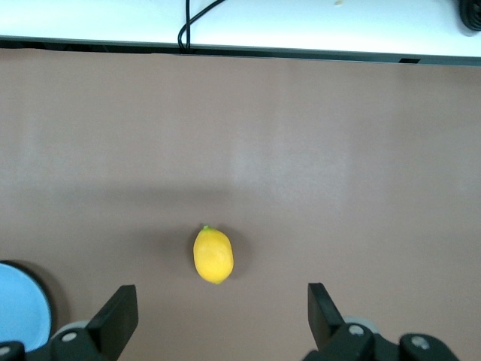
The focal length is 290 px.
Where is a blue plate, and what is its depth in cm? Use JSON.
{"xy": [19, 308], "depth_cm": 47.9}
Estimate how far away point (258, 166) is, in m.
0.492
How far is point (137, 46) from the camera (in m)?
0.507
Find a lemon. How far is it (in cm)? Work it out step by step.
Pixel: (213, 255)
Edge pixels: (211, 228), (215, 284)
Size in the image = sqrt((215 - 211)^2 + (284 - 228)^2) = 56 px
True size ≈ 8.5 cm
Depth = focal length * true size / size in the image = 290 * 8.5 / 56 = 44.0 cm
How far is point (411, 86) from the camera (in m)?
0.494
